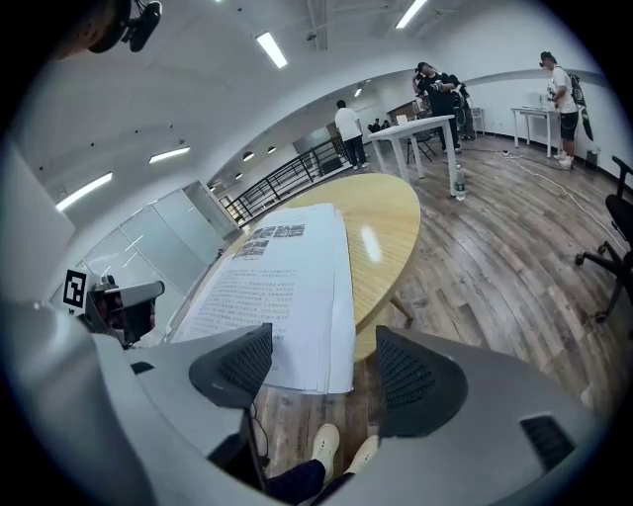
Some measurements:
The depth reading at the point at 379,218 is 7.8 inches.
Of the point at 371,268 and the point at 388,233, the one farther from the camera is the point at 388,233.
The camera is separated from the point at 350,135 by 112.5 inches.
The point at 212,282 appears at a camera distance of 11.9 inches.
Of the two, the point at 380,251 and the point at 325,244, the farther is the point at 325,244.
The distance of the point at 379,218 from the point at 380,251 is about 2.7 inches.
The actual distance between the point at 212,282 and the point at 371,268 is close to 13.6 inches.
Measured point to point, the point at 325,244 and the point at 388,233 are 3.0 inches apart.
